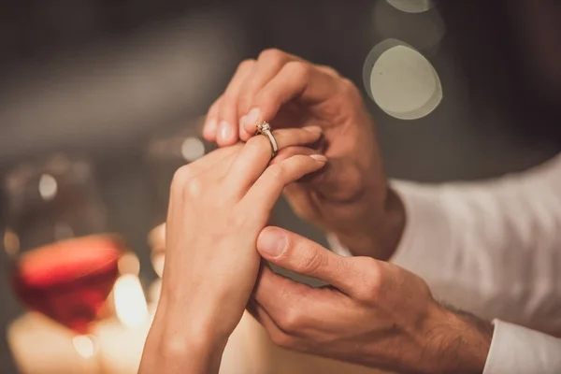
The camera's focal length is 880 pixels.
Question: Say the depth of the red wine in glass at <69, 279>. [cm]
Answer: 62.3 centimetres

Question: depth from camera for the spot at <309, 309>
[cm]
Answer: 51.8 centimetres

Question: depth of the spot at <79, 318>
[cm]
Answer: 63.0 centimetres

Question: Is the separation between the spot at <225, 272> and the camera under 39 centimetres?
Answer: No

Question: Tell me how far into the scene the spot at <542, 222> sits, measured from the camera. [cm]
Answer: 74.4 centimetres

